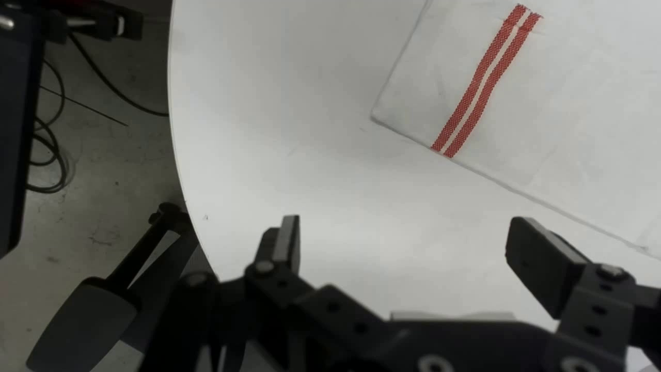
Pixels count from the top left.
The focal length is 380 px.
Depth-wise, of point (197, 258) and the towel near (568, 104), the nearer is the towel near (568, 104).
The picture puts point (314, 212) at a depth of 39.5 cm.
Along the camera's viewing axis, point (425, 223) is 40.3 cm out.
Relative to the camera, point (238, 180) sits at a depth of 38.2 cm.
